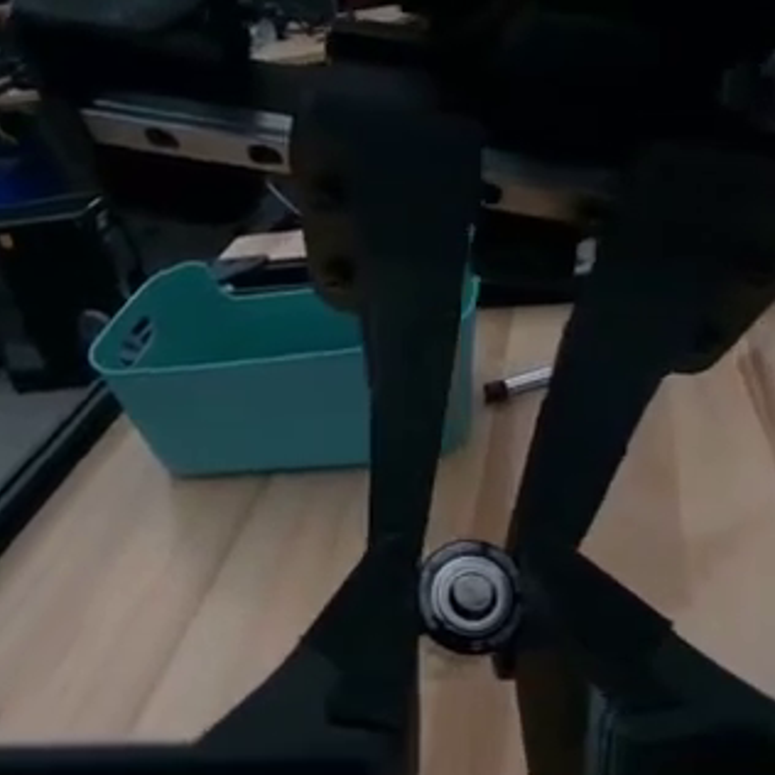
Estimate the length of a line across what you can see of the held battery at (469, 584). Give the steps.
True size ~ 1.4 cm
Edges: (469, 540), (469, 653)
Size in the image = 653 - 540 = 113 px
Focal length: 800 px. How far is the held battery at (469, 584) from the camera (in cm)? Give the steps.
Distance = focal length * true size / size in the image = 800 * 1.4 / 113 = 9.9 cm
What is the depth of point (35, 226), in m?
2.154
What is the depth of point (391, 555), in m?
0.097
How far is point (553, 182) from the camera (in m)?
0.136
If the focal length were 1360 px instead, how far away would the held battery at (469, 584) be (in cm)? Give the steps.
Distance = focal length * true size / size in the image = 1360 * 1.4 / 113 = 16.8 cm
